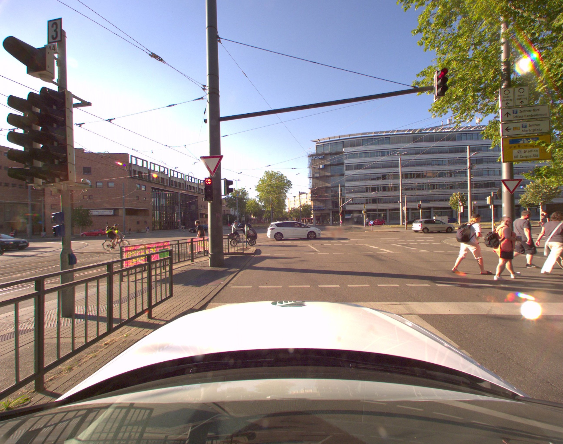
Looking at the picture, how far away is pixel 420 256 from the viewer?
874 cm

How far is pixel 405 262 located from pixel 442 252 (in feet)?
11.7

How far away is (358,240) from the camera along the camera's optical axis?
1594 centimetres

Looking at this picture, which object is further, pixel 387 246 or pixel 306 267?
pixel 387 246

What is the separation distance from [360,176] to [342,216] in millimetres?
13775

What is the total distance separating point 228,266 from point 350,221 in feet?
192

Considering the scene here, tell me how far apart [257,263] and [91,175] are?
215ft

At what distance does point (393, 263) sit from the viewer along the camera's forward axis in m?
7.47

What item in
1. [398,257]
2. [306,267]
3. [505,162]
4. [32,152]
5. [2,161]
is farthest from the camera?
[2,161]

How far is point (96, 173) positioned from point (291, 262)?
65922 mm

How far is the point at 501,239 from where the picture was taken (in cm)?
534

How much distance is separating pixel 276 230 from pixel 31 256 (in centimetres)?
1550

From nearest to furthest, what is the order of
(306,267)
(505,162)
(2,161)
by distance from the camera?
(306,267), (505,162), (2,161)

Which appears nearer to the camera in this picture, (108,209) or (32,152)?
(32,152)

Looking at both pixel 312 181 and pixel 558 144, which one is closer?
pixel 558 144

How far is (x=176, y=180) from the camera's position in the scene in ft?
237

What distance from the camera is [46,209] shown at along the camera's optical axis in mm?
50779

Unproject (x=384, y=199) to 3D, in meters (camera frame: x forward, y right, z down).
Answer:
(58.38, 27.33, -5.80)

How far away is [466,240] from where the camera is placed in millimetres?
6016

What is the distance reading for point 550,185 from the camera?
35.8ft

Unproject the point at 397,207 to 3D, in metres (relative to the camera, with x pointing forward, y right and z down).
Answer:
(58.02, 30.78, -3.53)

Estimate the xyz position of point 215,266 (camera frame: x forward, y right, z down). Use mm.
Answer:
(7470, -2493, 1600)

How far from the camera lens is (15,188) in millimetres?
51303
